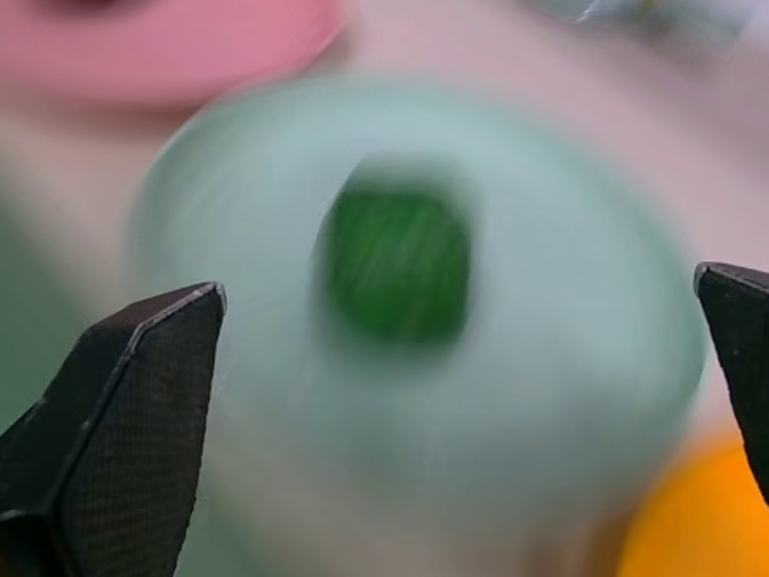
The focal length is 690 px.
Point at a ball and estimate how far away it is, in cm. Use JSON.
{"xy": [397, 262], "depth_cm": 20.6}
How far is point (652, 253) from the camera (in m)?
0.262
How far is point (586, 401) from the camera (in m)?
0.212
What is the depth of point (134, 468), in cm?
6.9
